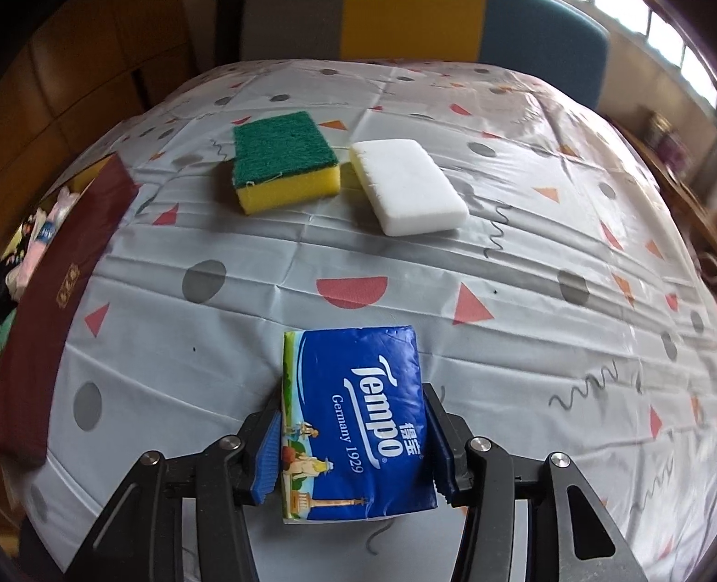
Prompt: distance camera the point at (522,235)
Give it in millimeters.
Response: 178 mm or so.

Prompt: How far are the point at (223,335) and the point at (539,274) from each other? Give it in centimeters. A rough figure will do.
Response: I get 20 cm.

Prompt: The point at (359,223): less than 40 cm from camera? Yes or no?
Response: yes

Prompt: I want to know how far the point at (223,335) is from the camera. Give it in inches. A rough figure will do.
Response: The depth is 5 in.

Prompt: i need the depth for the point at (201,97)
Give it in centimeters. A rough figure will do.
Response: Somewhere near 37 cm.

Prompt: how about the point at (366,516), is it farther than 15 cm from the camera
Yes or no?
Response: no

